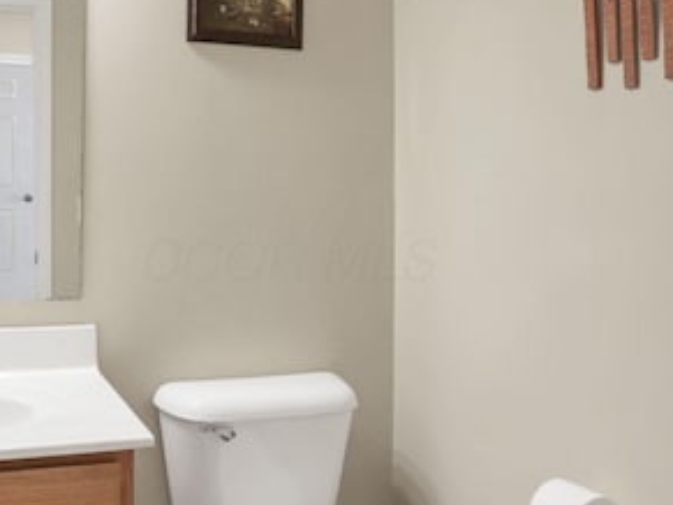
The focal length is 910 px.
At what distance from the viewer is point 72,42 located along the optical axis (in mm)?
2137

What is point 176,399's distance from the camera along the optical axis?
82.2 inches

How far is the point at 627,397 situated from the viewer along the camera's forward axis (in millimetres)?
1662

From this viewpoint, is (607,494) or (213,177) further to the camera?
(213,177)

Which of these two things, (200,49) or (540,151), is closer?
(540,151)

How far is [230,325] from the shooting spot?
2300 mm

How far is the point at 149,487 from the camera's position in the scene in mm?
2235

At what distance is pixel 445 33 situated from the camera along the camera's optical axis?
2227mm

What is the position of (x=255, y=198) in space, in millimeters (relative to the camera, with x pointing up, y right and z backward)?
(138, -208, -2321)

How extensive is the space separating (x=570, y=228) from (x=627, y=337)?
25 cm

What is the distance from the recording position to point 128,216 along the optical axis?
220cm

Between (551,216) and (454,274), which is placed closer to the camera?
(551,216)

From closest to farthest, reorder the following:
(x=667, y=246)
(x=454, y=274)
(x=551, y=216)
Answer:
(x=667, y=246), (x=551, y=216), (x=454, y=274)

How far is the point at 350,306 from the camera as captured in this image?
243cm

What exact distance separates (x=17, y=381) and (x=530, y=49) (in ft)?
4.35

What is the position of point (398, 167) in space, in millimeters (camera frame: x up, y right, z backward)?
(226, 165, -2459)

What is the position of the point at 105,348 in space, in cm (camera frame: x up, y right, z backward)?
(-23, -56, -218)

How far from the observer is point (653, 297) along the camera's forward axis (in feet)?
5.25

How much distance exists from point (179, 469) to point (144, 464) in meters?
0.14

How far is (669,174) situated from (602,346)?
35 cm

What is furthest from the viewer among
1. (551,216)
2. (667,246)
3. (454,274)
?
(454,274)

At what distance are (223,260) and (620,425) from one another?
3.45 feet

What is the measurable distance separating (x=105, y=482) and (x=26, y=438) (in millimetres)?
158
